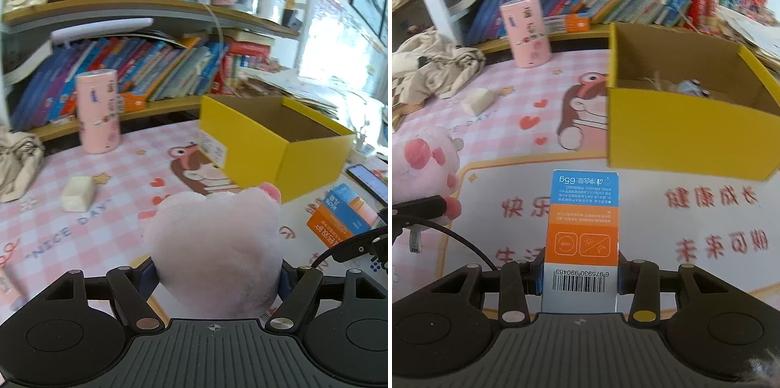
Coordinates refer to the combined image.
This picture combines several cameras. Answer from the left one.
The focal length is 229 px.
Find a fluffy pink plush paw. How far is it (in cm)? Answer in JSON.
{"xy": [218, 251], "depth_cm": 10.7}
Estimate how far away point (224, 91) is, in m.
0.735
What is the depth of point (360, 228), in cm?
18.9
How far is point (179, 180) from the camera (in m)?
0.385
